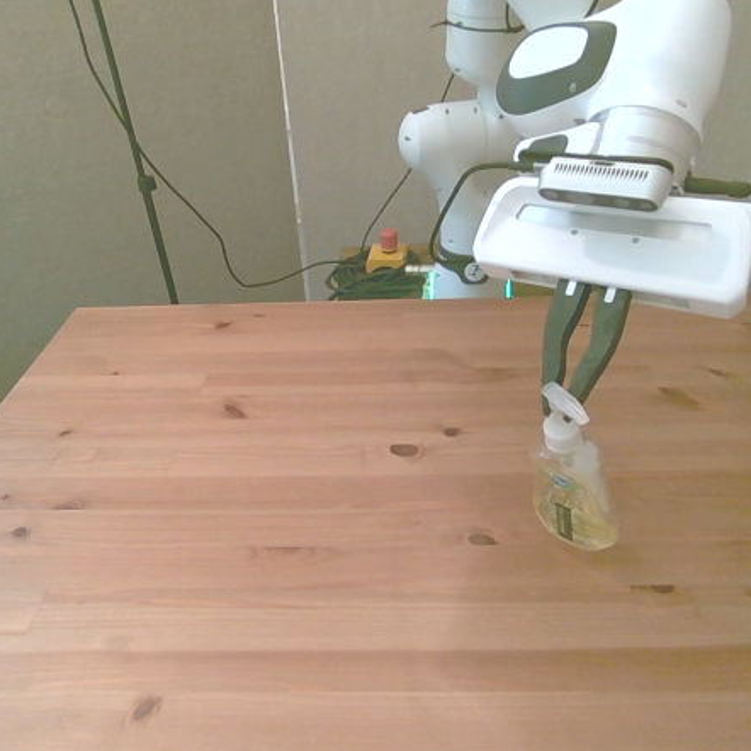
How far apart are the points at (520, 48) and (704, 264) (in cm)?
23.9
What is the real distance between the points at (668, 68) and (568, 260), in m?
0.152
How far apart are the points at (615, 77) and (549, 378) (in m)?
0.232
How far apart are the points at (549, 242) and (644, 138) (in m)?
0.095
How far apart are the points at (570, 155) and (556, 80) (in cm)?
6.6
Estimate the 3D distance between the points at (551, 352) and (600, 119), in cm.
17.7
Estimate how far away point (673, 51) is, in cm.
47.7
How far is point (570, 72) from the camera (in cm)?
50.9
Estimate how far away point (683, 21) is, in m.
0.480
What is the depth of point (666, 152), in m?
0.467
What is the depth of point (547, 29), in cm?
53.5
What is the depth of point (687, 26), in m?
0.479
